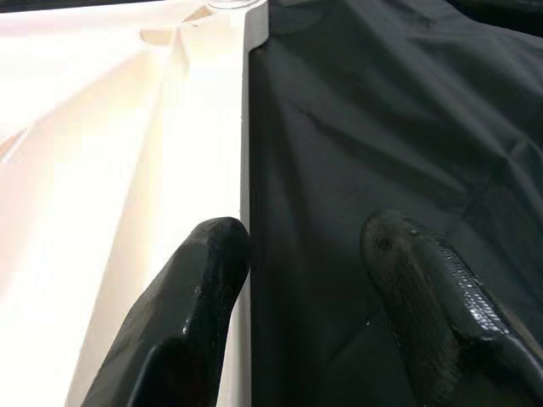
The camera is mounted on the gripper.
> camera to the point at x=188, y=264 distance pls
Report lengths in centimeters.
~7.0 cm.
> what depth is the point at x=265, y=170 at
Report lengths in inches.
~7.8 in.
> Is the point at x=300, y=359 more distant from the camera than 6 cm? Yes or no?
Yes.
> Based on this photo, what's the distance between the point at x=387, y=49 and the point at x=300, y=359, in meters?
~0.235 m.
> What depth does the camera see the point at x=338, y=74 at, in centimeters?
~25.4 cm.
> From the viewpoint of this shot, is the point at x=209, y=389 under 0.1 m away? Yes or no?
Yes.
